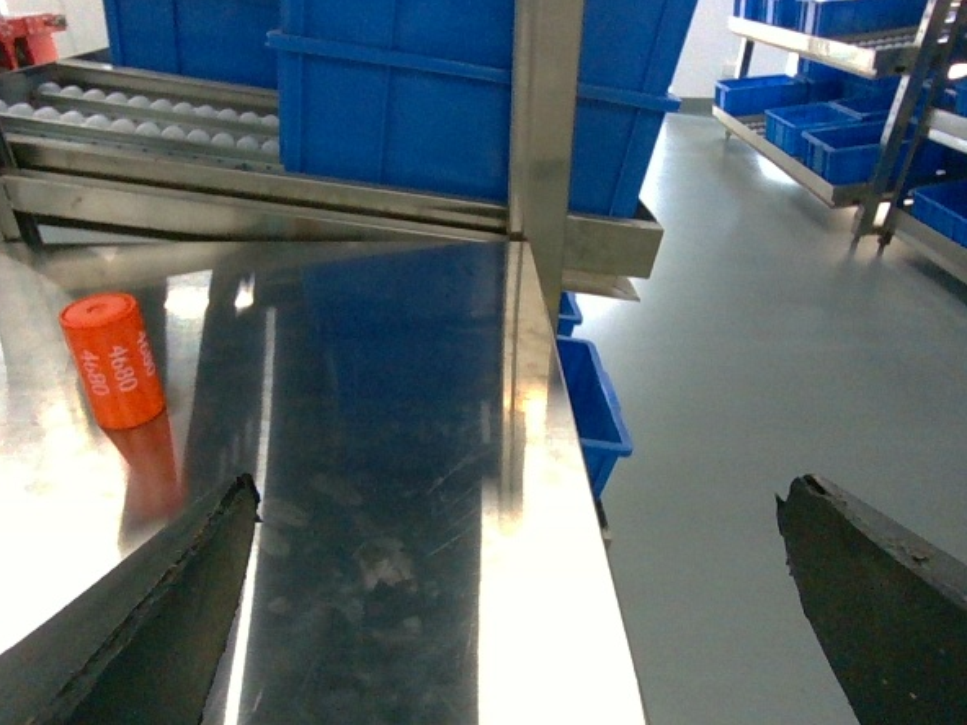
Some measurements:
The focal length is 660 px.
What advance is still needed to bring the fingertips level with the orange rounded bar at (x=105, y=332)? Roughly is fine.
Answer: Approximately 28 centimetres.
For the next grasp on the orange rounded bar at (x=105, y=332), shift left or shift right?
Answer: Left.
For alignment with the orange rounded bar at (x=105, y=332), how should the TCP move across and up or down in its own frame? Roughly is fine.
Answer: Left 24 centimetres / down 13 centimetres.
